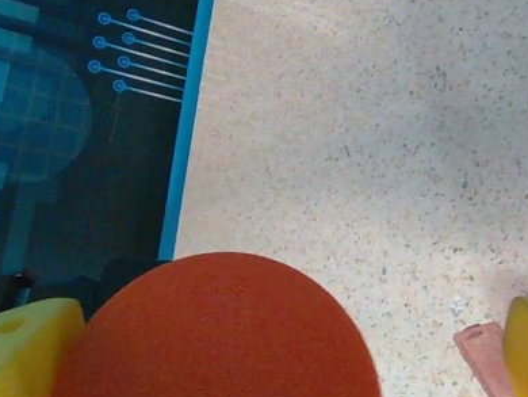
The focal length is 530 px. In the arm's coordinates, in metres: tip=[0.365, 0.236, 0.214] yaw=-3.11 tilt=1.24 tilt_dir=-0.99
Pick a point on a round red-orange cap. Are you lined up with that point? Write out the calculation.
Round red-orange cap: pixel (214, 361)
Spot straight below the gripper: (294, 325)
Offset right in the image: about 0.005 m (measured parallel to the ground, though from here the point appears left of the landing spot)
Offset up in the image: about -0.006 m
Image right, in the arm's axes = (cos(yaw), sin(yaw)) = (cos(-3.11), sin(-3.11)) = (-1.000, -0.032)
Image up, in the arm's axes = (-sin(yaw), cos(yaw)) = (0.032, -1.000)
Move = offset right * image right + offset up * image up = 0.005 * (-1.000, -0.032) + (-0.006) * (0.032, -1.000) = (-0.005, 0.006) m
Goal = tip + move = (0.365, 0.236) + (-0.005, 0.006) = (0.360, 0.242) m
Distance to move = sqrt((-0.005)^2 + 0.006^2) = 0.008 m
Lined up (within 0.02 m)? 0.008 < 0.02, so yes
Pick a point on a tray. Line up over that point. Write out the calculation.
Tray: pixel (481, 354)
Spot straight below the gripper: (294, 325)
Offset right in the image: about -0.096 m (measured parallel to the ground, though from here the point appears right of the landing spot)
Offset up in the image: about 0.008 m (measured parallel to the ground, though from here the point appears below the landing spot)
Image right, in the arm's axes = (cos(yaw), sin(yaw)) = (cos(-3.11), sin(-3.11)) = (-1.000, -0.032)
Image up, in the arm's axes = (-sin(yaw), cos(yaw)) = (0.032, -1.000)
Move = offset right * image right + offset up * image up = -0.096 * (-1.000, -0.032) + 0.008 * (0.032, -1.000) = (0.096, -0.005) m
Goal = tip + move = (0.365, 0.236) + (0.096, -0.005) = (0.461, 0.231) m
Distance to move = sqrt(0.096^2 + (-0.005)^2) = 0.096 m
Lined up before moving (within 0.02 m)? 0.096 >= 0.02, so no
